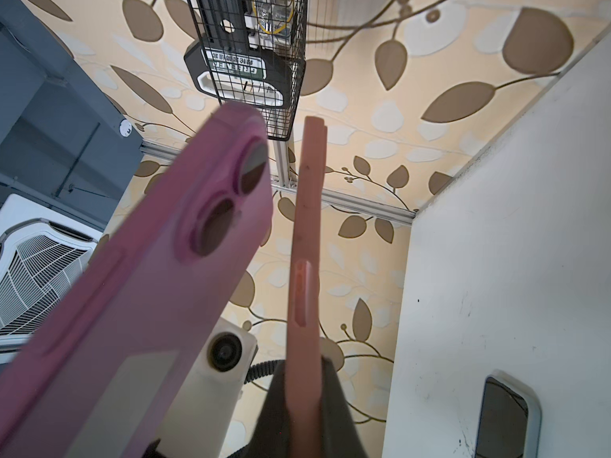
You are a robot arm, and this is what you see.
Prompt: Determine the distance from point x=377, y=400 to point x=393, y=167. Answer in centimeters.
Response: 56.4 centimeters

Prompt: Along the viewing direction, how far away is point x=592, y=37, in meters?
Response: 0.320 meters

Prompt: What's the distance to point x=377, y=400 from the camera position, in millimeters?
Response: 708 millimeters

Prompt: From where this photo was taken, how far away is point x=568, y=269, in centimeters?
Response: 27.1 centimeters

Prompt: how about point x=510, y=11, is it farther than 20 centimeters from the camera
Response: Yep

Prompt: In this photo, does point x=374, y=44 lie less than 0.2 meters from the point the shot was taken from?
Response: Nope

